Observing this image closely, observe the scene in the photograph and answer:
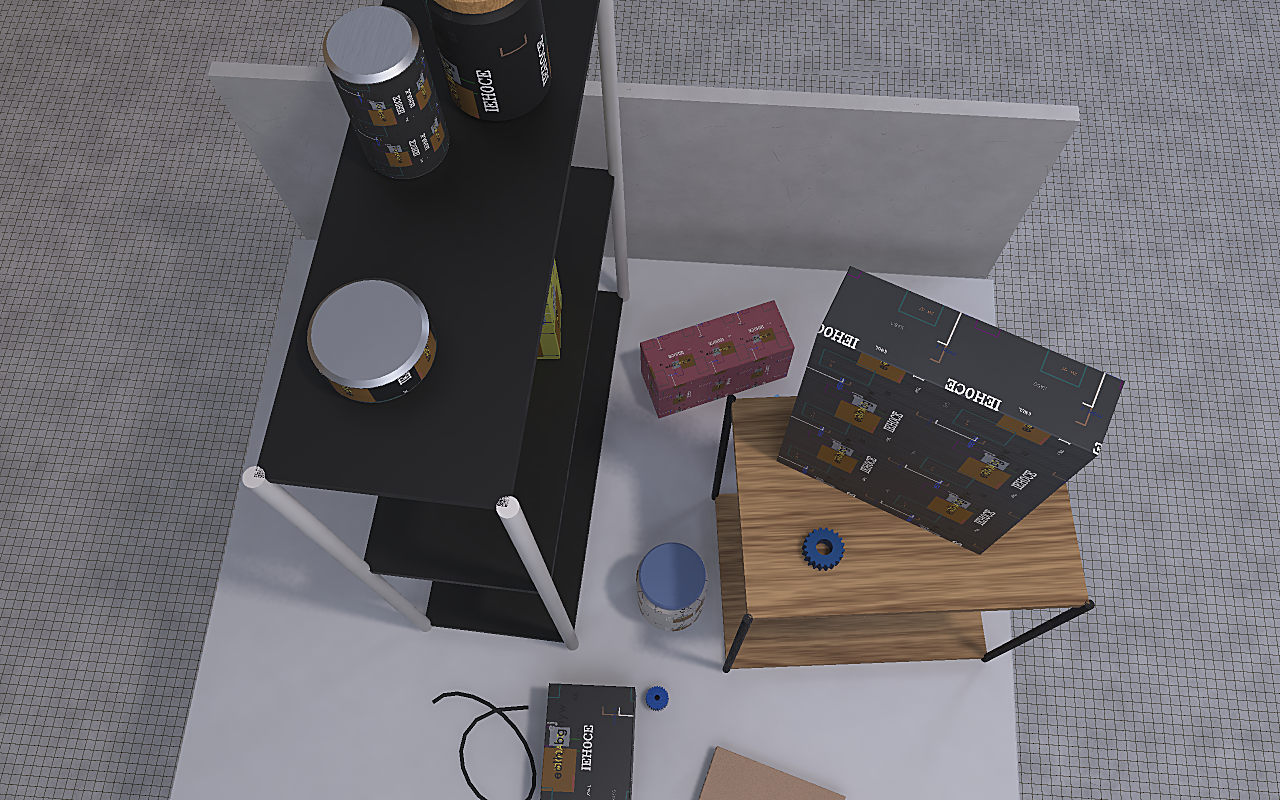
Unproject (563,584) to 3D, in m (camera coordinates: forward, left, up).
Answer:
(1.295, 0.092, -0.222)

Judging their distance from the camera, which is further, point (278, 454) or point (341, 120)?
point (341, 120)

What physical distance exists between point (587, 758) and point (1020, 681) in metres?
1.16

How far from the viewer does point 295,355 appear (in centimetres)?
77.6

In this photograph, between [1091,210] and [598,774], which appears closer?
[598,774]

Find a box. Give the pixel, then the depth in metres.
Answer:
(941, 413), 0.765 metres

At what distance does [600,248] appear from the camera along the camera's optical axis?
1134 mm

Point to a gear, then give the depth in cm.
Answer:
(653, 695), 123.5 cm

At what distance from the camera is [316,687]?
4.151 ft

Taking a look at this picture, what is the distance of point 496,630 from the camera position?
4.185 feet

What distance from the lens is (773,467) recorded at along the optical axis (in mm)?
1008

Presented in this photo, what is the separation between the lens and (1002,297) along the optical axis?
2.31 metres

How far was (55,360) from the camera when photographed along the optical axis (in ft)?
7.52

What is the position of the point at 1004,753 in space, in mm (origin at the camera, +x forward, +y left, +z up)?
(1226, -416, -403)

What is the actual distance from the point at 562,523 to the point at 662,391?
205mm

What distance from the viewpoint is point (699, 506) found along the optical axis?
133.9cm

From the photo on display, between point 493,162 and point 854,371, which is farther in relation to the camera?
point 493,162

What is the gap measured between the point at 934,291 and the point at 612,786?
2.502 ft

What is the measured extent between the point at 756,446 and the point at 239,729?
0.71m
